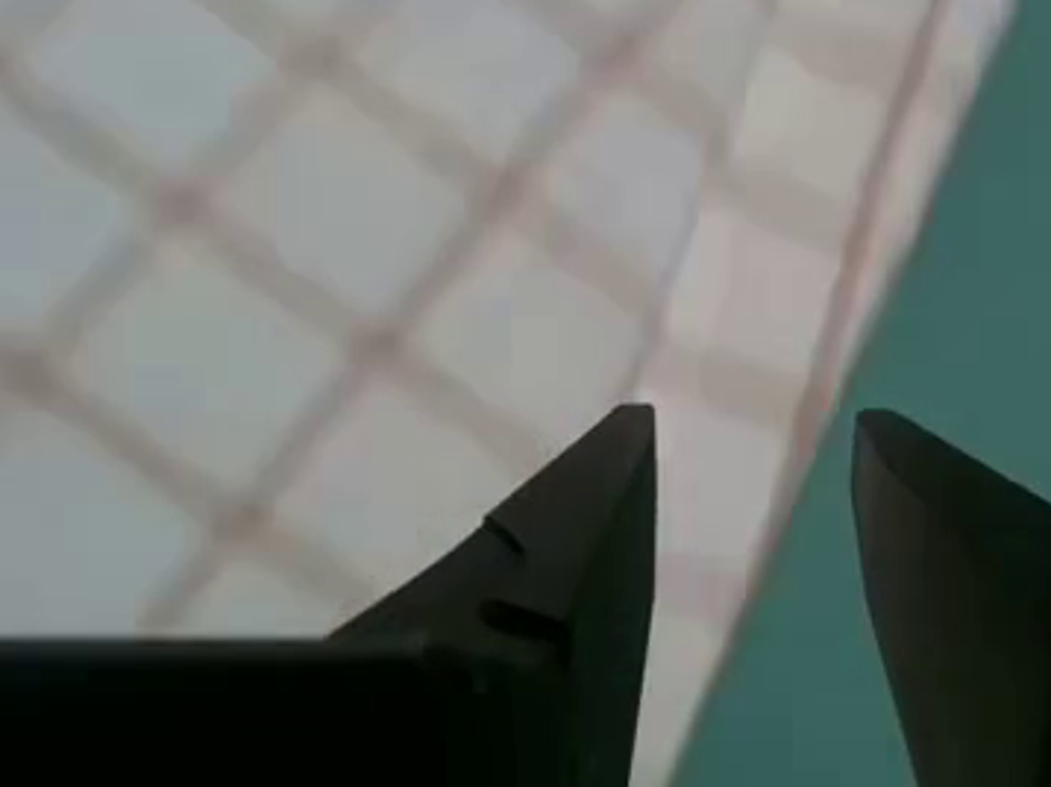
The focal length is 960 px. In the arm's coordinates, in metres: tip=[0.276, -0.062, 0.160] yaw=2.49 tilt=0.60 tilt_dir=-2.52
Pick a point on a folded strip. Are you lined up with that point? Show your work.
Folded strip: pixel (747, 488)
Where the gripper would land if it went straight down: (588, 473)
Gap right in the picture: about 0.047 m
Gap up in the picture: about -0.004 m
Picture right, in the arm's axes = (cos(yaw), sin(yaw)) = (cos(2.49), sin(2.49)) = (-0.795, 0.606)
Picture up, in the arm's axes = (-sin(yaw), cos(yaw)) = (-0.606, -0.795)
Move = gap right * picture right + gap up * picture up = 0.047 * (-0.795, 0.606) + (-0.004) * (-0.606, -0.795) = (-0.035, 0.032) m
Target = tip + move = (0.276, -0.062) + (-0.035, 0.032) = (0.241, -0.030) m
Distance to move = sqrt((-0.035)^2 + 0.032^2) = 0.047 m
Lined up (within 0.02 m)? 0.047 >= 0.02, so no
